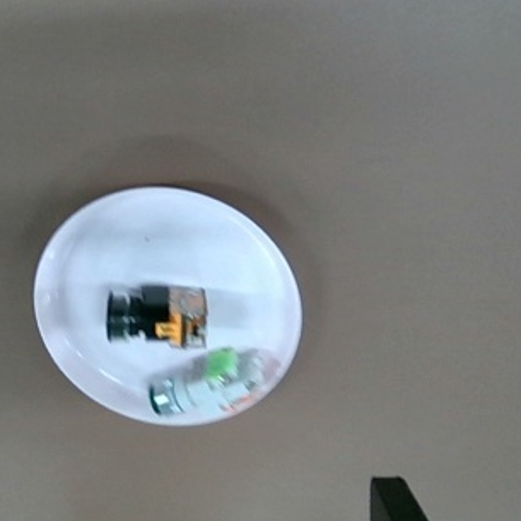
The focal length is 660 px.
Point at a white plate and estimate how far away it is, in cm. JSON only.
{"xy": [137, 238], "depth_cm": 45.1}
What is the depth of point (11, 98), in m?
0.42
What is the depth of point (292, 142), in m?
0.42
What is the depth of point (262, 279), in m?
0.45
